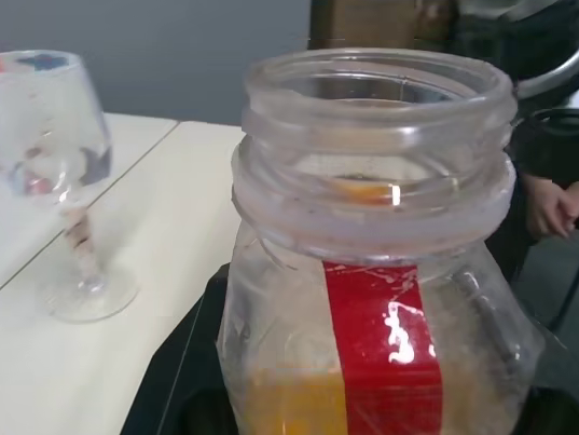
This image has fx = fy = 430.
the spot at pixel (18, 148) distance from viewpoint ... 0.241 meters
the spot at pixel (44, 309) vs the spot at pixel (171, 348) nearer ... The spot at pixel (171, 348)
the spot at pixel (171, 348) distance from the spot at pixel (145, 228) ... 0.354 meters
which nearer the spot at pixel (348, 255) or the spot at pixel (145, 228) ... The spot at pixel (348, 255)
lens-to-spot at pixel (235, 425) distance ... 0.061 meters
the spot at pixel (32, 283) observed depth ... 0.337 meters
